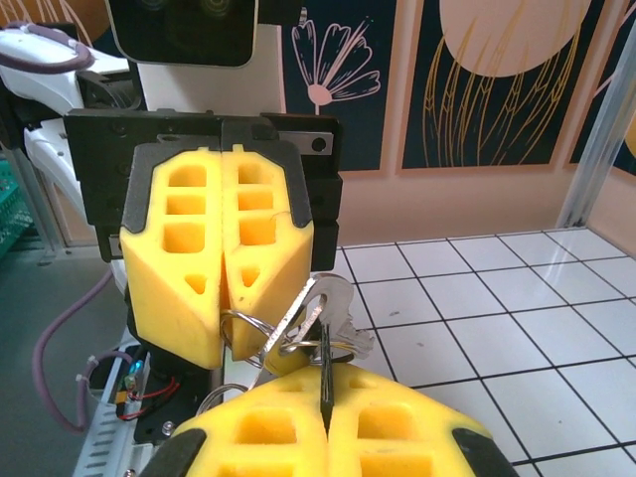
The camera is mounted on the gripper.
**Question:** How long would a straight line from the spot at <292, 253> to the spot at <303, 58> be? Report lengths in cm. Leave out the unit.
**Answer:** 58.2

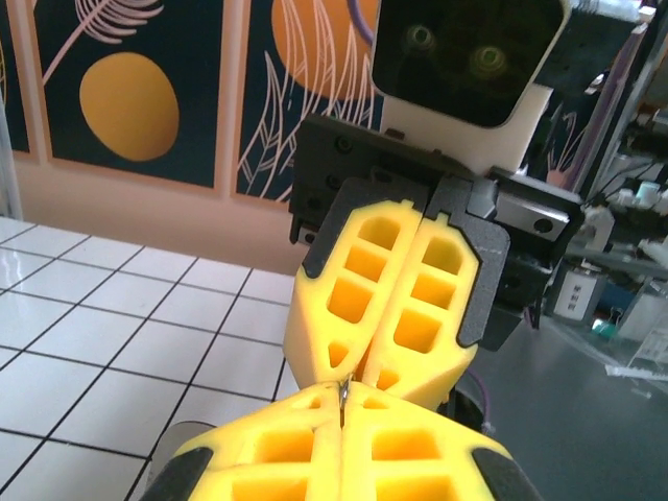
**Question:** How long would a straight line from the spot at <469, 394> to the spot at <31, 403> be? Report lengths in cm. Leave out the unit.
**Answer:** 50.8

